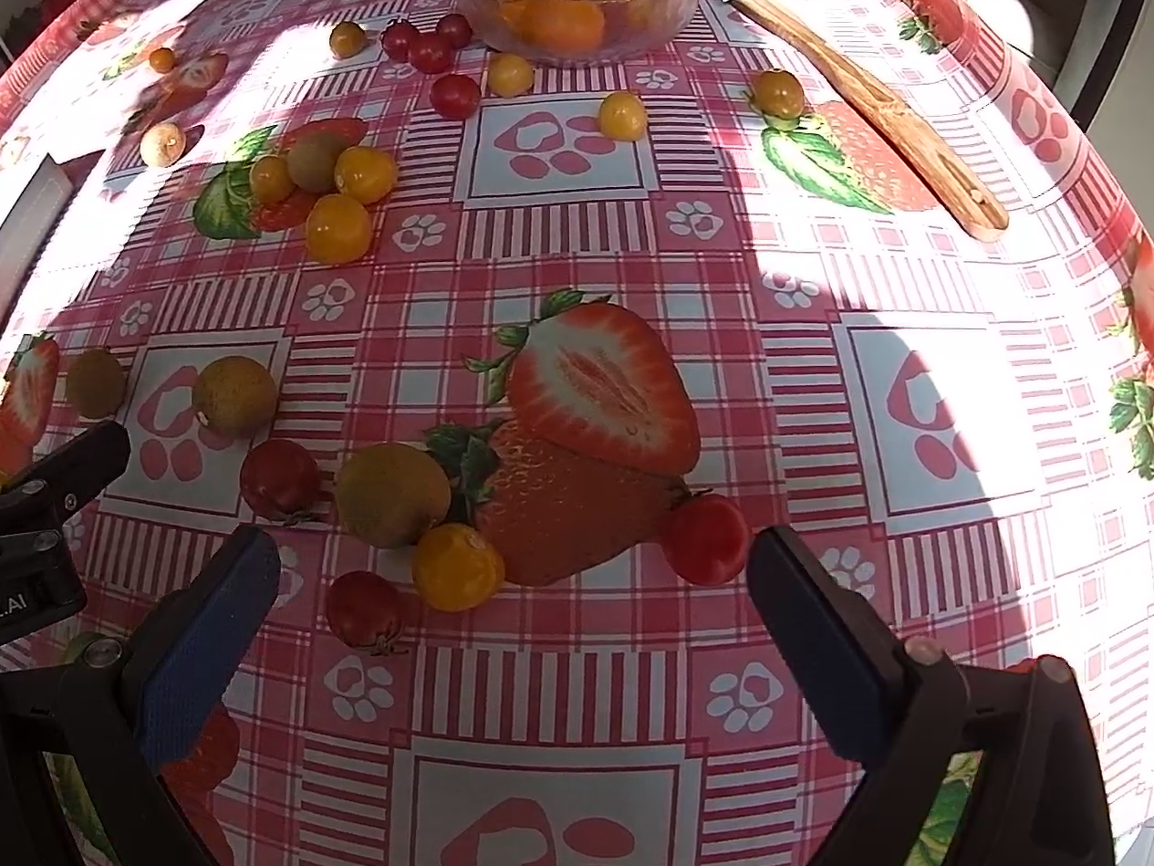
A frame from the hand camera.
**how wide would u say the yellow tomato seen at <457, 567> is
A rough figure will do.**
2 centimetres

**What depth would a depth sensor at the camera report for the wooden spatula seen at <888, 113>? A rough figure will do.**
19 centimetres

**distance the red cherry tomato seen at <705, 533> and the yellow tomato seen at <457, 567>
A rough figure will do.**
6 centimetres

